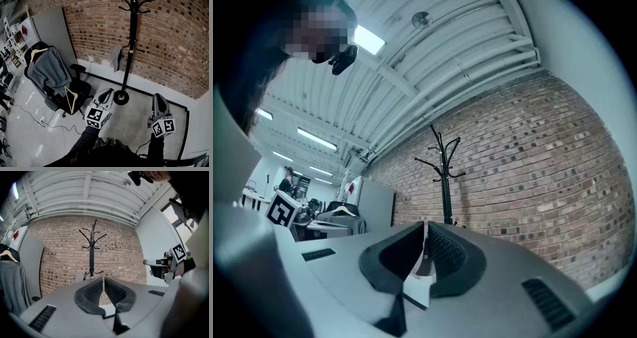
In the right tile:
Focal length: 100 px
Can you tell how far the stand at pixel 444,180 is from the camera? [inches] 24.7 in.
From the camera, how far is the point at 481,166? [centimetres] 80.5 cm.
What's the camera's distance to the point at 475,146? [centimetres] 90.7 cm.
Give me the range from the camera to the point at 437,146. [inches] 49.6 in.
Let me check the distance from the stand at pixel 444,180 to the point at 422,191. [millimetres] 587 mm.
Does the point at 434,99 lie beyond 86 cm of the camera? Yes.
